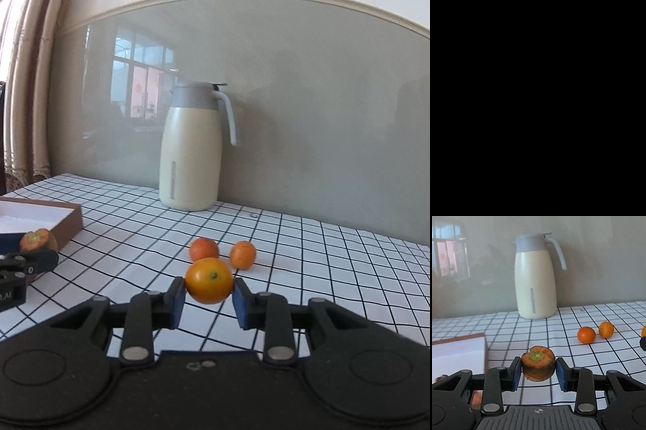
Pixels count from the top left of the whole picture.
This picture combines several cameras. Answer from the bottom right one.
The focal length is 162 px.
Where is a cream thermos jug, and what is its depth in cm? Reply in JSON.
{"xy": [536, 279], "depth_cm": 47.2}
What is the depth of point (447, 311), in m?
0.644
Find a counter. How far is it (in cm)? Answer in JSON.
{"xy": [636, 356], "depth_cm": 28.5}
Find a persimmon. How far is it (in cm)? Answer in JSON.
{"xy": [538, 363], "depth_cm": 14.2}
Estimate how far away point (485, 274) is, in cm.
58.9
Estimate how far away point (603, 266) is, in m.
0.567
